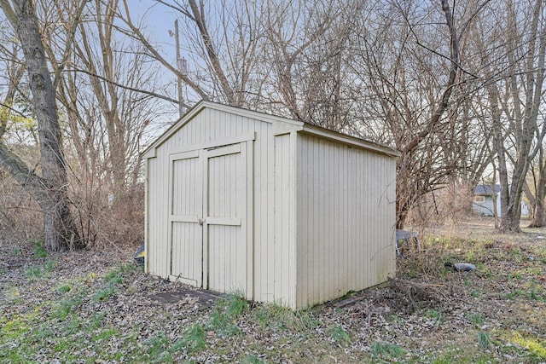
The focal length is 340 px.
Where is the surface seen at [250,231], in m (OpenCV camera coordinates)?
(-0.26, 0.58, 4.02)

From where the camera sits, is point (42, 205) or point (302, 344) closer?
point (302, 344)

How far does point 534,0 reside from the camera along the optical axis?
6117 mm

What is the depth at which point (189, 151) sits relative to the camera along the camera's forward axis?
492cm

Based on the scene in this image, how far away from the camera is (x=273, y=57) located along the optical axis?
24.8 feet

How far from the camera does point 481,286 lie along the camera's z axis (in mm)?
4910

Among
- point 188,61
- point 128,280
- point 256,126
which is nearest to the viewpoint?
point 256,126

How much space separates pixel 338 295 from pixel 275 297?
877 mm

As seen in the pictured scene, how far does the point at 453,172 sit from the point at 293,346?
16.3 ft

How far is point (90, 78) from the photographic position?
31.1 ft

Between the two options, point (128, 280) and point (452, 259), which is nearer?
point (128, 280)

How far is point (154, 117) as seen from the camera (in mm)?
9484

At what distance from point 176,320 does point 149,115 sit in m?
7.14

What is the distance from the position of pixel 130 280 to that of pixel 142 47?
23.9ft

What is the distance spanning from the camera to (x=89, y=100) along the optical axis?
9023 millimetres

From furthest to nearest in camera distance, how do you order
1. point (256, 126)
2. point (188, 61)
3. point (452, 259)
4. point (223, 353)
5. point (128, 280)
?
1. point (188, 61)
2. point (452, 259)
3. point (128, 280)
4. point (256, 126)
5. point (223, 353)

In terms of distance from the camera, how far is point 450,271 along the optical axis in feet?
18.2

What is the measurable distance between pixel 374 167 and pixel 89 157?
5874mm

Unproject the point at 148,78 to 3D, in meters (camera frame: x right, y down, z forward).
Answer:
(-3.60, -2.97, 9.91)

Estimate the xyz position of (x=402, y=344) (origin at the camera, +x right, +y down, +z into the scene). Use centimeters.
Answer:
(114, 144, 304)

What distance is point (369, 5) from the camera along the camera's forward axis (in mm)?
6332

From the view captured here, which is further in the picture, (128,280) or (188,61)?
(188,61)

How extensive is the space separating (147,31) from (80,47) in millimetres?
1912
